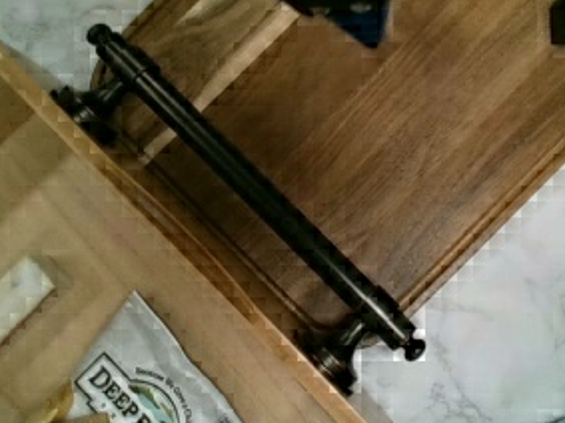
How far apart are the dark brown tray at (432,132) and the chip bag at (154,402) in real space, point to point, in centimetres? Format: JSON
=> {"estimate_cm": 27.2}
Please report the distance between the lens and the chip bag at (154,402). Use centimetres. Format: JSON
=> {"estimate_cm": 42.5}
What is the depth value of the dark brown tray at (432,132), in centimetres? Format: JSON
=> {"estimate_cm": 45.5}
